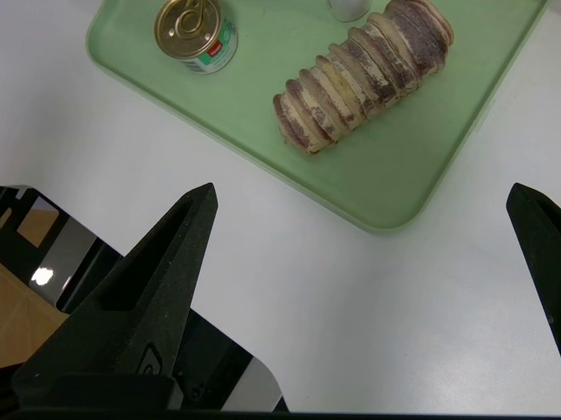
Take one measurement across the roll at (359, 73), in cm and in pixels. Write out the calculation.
True span ≈ 6.2 cm
Opposite edges: (338, 44), (386, 109)
Apparent span = √((386 - 338)² + (109 - 44)²) = 81 px
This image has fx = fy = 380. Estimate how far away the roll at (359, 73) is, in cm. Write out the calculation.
Distance from the camera = focal length × true span / apparent span = 380 × 6.2 / 81 = 29.1 cm
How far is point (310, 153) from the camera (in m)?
0.308
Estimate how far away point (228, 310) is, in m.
0.331
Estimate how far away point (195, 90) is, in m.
0.360
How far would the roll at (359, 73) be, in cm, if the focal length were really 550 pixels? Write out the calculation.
Distance from the camera = focal length × true span / apparent span = 550 × 6.2 / 81 = 42.1 cm
